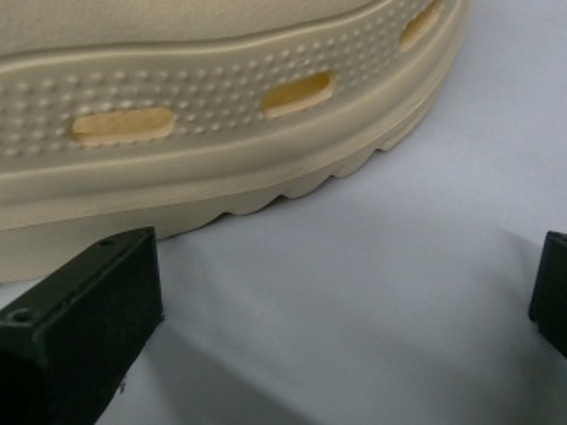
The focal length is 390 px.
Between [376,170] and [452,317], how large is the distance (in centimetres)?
4.6

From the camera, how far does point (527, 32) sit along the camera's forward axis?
0.137 metres

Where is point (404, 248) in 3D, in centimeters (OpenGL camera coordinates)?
(3.3, -1.0, -10.3)

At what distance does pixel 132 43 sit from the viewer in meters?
0.067

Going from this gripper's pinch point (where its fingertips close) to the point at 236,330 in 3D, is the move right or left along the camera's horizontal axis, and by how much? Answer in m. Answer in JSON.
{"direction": "left", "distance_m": 0.027}

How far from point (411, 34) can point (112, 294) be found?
0.297 ft

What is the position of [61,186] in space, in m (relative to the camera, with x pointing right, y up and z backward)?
(-0.044, 0.005, -0.080)

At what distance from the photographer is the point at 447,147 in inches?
4.59

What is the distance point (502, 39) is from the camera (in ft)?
0.445

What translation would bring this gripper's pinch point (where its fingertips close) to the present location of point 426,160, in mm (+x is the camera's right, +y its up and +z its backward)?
(28, 22, -4)

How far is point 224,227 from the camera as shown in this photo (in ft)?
0.362

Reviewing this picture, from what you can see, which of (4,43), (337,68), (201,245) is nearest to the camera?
(4,43)

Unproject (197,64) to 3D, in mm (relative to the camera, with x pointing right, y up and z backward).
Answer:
(-16, 27, -72)

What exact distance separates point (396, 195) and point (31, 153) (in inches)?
3.46

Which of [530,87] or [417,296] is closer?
[417,296]

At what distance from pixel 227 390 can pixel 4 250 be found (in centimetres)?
5.9

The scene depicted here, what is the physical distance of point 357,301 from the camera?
0.098 meters

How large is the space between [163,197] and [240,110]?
0.026 meters

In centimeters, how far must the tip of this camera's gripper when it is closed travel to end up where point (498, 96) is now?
7.4

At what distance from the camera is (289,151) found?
93 mm

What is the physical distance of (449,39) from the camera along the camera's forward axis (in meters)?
0.106

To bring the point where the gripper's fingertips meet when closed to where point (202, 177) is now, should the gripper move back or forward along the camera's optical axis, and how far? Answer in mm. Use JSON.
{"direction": "back", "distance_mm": 21}

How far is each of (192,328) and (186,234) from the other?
26 millimetres

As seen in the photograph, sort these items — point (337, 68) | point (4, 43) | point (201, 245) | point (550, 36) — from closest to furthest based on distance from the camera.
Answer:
point (4, 43) < point (337, 68) < point (201, 245) < point (550, 36)

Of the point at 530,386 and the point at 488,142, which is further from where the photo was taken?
the point at 488,142

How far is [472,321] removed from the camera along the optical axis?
0.307 feet
